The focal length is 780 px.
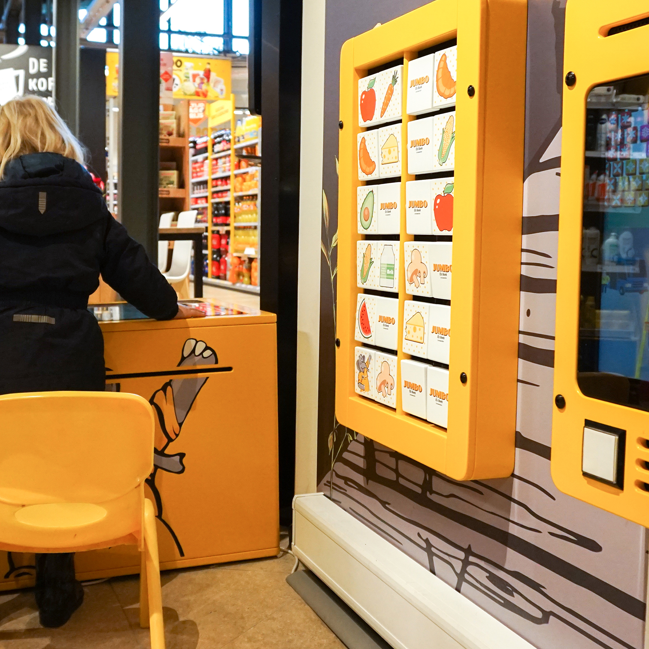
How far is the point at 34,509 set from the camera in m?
1.88

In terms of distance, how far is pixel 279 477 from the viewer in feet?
9.93

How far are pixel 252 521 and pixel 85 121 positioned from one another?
808 centimetres

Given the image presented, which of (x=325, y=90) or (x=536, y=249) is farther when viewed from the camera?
(x=325, y=90)

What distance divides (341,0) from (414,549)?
1.70 m

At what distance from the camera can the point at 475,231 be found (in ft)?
5.54

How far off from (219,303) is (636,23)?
2.25 meters

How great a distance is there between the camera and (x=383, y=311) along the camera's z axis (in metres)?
2.12

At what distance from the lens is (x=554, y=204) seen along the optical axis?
1.63 meters

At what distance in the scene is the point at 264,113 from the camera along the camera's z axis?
300 centimetres

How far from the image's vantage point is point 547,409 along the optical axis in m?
1.69

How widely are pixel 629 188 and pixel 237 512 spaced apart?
1.93m

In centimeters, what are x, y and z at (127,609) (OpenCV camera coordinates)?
(-61, 89, 244)

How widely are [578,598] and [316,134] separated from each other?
1.68 meters

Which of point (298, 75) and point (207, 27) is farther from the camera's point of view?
point (207, 27)

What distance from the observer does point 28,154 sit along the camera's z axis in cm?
226

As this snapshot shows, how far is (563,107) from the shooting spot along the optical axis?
52.7 inches

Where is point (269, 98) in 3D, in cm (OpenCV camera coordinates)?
(-21, -87, 294)

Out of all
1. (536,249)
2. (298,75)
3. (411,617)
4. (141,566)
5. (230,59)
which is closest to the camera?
(536,249)

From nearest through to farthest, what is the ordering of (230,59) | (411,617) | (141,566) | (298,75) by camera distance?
1. (411,617)
2. (141,566)
3. (298,75)
4. (230,59)

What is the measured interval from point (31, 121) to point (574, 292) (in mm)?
1736

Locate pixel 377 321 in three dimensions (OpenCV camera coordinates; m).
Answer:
(0.14, -0.01, 2.15)

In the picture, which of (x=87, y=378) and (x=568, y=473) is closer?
(x=568, y=473)
